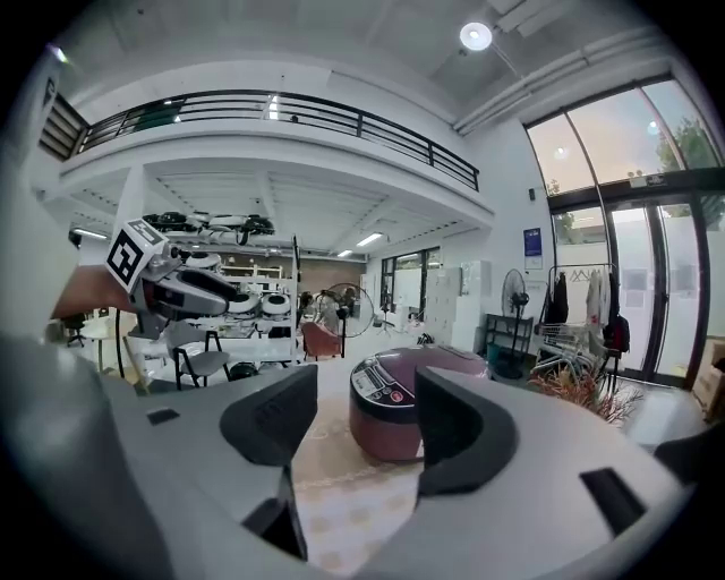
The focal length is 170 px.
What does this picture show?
It shows a gripper's view of a dark red rice cooker on a table in a bright, high-ceilinged room, with a second gripper off to the left.

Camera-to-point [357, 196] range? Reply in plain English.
Measured from the camera, point [357, 196] is 2.71 m away.

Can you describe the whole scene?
A dark red rice cooker sits on a table with a checked surface, seen between the two jaws of a gripper. On the left, an arm reaches in with another gripper that has a black and white marker on it. Behind are chairs, standing fans, a clothes rack and tall glass doors, with a railed balcony above.

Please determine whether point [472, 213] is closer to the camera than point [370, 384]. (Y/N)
N

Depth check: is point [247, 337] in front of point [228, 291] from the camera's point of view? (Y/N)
N

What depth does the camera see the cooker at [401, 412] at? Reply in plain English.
The range from the camera to the cooker at [401, 412] is 0.24 m.

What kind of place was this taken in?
A large indoor workspace with a balcony

